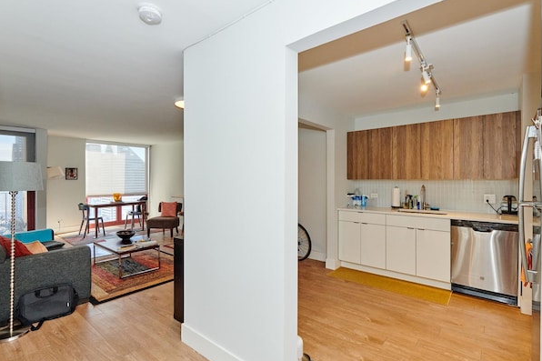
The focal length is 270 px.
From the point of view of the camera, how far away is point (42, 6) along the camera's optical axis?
170 cm

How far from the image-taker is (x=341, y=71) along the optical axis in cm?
269

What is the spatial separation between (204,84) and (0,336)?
108 inches

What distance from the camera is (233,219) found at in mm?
1914

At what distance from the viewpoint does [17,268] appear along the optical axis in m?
2.62

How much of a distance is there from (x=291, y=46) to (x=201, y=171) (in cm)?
113

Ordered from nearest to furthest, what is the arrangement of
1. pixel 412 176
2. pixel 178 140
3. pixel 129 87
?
pixel 129 87 < pixel 412 176 < pixel 178 140

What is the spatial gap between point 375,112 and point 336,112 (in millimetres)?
637

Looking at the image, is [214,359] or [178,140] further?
[178,140]

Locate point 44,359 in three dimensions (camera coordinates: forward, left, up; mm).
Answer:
(2079, 1699, -1341)

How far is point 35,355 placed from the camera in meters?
2.14

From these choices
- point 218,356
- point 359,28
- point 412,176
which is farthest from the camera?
point 412,176

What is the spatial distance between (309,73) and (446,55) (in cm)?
121

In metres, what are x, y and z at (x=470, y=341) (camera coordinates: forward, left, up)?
(2.29, -1.69, -1.36)

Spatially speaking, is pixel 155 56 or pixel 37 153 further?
pixel 37 153

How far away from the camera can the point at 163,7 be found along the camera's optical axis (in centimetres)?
172

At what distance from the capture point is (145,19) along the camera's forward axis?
1793 mm

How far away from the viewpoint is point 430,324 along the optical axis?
256 cm

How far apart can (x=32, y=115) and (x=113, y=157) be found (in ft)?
11.2

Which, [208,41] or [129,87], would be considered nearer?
[208,41]

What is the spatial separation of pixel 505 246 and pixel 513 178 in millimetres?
844

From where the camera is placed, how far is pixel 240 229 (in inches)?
73.5

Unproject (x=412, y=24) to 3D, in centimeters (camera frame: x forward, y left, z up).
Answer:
(187, -99, 110)
